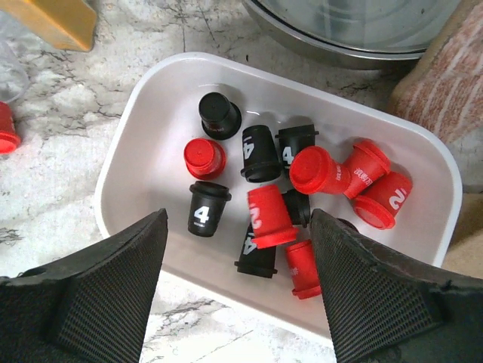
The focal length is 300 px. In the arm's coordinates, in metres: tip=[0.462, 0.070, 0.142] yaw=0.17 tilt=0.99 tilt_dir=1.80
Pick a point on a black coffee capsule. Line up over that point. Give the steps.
Black coffee capsule: pixel (210, 197)
Spot straight below the gripper: (248, 217)
Error right in the image ≈ -0.029 m
Error up in the image ≈ 0.017 m
Image right, in the arm's axes = (cos(yaw), sin(yaw)) = (cos(0.17), sin(0.17)) = (0.986, 0.169)
Image up, in the arm's axes = (-sin(yaw), cos(yaw)) = (-0.169, 0.986)
Move = error right × image right + error up × image up = -0.029 × (0.986, 0.169) + 0.017 × (-0.169, 0.986) = (-0.031, 0.012) m
New position = tip + move = (0.462, 0.070) + (-0.031, 0.012) = (0.431, 0.082) m
Distance to move = √((-0.031)² + 0.012²) = 0.033 m
Already lined up (within 0.02 m)? 0.033 ≥ 0.02, so no
